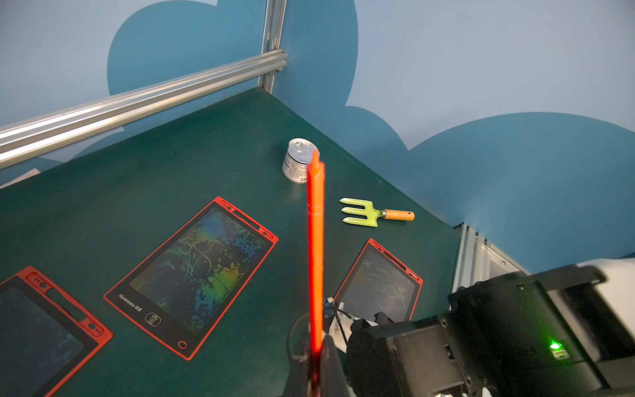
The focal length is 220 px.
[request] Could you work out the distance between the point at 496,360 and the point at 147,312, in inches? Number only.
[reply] 15.1
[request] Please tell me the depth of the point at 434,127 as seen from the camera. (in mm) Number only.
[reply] 540
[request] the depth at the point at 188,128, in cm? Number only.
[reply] 49.1
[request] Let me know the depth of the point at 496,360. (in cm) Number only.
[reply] 15.6
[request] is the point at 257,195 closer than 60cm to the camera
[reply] yes
